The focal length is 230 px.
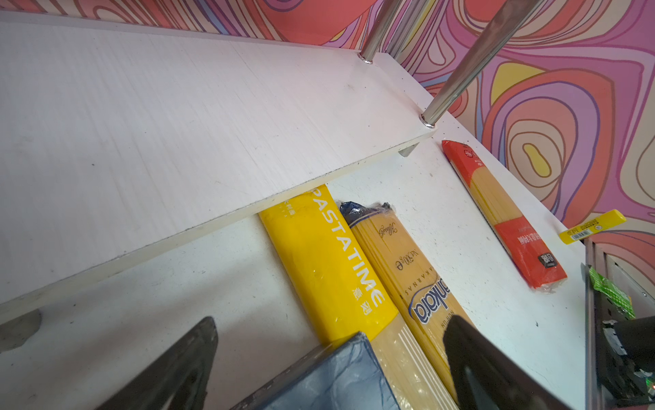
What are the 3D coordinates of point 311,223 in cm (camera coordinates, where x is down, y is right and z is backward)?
(2.0, -1.8, -22.2)

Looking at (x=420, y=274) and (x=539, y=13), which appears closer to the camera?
(x=420, y=274)

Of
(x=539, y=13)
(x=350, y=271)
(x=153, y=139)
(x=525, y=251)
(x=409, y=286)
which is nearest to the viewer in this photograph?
(x=153, y=139)

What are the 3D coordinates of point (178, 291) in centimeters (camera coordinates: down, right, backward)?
(6.5, -11.5, -17.4)

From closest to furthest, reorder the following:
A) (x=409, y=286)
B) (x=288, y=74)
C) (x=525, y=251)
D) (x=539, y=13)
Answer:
(x=409, y=286) → (x=288, y=74) → (x=525, y=251) → (x=539, y=13)

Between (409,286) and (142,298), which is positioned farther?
(409,286)

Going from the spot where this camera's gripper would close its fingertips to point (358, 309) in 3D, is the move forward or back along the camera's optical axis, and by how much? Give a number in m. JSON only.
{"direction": "forward", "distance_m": 0.100}

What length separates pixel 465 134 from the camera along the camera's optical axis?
60.7 cm

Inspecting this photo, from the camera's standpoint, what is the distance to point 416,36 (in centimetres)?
71.3

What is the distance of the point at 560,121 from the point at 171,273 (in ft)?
2.62

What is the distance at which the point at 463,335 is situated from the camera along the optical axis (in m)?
0.08

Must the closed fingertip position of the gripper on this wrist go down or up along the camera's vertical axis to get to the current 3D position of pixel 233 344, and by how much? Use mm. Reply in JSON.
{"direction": "down", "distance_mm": 49}

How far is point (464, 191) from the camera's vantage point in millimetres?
438

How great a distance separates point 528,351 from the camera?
0.939ft

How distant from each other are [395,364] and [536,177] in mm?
677

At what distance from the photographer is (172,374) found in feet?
0.23

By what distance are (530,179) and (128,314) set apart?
831 millimetres

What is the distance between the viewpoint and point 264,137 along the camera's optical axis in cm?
20.6

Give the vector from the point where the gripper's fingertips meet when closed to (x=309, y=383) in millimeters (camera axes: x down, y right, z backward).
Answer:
(33, -9, -19)

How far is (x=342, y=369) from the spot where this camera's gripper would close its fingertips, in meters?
0.04

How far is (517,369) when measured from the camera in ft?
0.22

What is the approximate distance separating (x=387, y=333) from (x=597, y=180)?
0.68 meters

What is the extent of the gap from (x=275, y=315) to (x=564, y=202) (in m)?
0.76

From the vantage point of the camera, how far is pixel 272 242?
0.717 ft

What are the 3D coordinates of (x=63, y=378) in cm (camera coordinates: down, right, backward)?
(9.5, -15.2, -13.1)

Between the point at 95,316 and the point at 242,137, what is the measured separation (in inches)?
5.98

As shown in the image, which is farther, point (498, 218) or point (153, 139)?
point (498, 218)
